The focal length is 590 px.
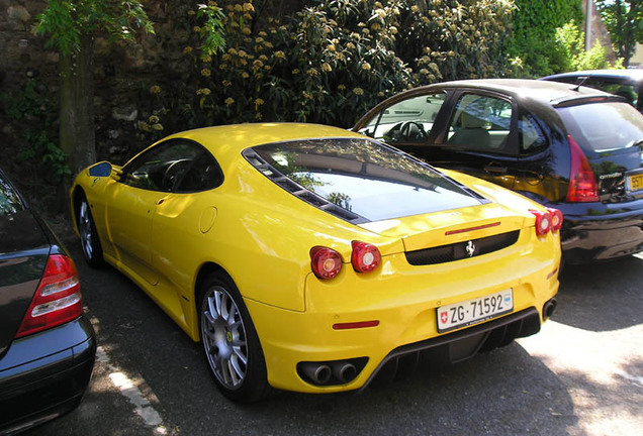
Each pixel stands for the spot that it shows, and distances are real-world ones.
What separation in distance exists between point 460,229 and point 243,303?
1099mm

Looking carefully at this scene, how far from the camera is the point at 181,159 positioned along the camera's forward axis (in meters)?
3.95

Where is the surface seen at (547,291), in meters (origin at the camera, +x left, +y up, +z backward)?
(-1.20, -0.39, -3.12)

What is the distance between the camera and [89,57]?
6.31m

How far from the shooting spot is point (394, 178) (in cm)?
349

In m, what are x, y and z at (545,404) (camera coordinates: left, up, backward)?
(-1.14, -0.95, -2.99)

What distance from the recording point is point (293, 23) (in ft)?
28.7

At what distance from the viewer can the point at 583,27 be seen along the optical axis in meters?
15.7

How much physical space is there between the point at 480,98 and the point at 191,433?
3686 mm

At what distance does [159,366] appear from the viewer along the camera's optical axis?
3.43 m

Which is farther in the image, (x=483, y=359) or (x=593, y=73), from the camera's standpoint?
(x=593, y=73)

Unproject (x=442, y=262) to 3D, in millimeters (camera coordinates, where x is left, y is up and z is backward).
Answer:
(-569, -212, -2768)

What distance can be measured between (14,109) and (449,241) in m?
6.44

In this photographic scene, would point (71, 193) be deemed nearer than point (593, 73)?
Yes

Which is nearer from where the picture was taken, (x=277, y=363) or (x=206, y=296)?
(x=277, y=363)

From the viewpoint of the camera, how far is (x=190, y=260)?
3.24m

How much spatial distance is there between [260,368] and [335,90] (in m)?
6.55

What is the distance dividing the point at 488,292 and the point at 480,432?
25.8 inches

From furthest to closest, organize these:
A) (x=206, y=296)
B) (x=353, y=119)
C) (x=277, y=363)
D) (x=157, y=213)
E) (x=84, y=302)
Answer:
(x=353, y=119)
(x=84, y=302)
(x=157, y=213)
(x=206, y=296)
(x=277, y=363)

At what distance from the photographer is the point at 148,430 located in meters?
2.80

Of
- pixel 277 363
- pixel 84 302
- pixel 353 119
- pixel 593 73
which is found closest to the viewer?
pixel 277 363

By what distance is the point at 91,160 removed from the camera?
657cm

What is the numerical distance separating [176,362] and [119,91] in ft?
18.5
